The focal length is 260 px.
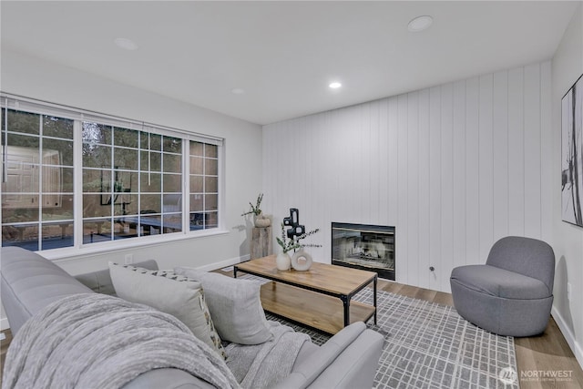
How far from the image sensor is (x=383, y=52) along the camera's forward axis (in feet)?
7.80

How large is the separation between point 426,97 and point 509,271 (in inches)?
82.1

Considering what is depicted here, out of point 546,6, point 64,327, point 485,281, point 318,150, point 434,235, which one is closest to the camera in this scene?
point 64,327

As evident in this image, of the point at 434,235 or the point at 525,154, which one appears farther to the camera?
the point at 434,235

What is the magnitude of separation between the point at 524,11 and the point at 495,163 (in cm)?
148

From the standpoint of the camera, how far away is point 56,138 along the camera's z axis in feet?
8.95

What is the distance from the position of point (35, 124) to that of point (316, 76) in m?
2.88

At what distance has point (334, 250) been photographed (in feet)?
13.3

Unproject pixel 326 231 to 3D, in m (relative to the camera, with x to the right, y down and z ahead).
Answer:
(0.55, 0.59, 4.14)

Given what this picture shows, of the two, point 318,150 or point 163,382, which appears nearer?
point 163,382

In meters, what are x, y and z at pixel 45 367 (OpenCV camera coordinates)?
(-0.63, 0.44, 0.67)

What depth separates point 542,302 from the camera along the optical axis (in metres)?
2.06

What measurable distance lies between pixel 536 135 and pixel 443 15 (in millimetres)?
1690

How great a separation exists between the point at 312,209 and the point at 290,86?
1.95 m

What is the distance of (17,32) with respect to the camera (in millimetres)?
2084

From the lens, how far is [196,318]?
1056 millimetres

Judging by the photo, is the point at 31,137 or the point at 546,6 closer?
the point at 546,6

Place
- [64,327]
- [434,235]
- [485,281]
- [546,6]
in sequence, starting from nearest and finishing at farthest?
[64,327], [546,6], [485,281], [434,235]

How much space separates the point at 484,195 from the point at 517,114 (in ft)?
2.91

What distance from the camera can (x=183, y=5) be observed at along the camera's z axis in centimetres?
180

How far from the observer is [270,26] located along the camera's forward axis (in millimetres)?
2029

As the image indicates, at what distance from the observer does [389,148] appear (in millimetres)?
3523

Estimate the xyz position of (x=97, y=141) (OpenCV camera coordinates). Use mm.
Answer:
(-2233, -607, 3023)
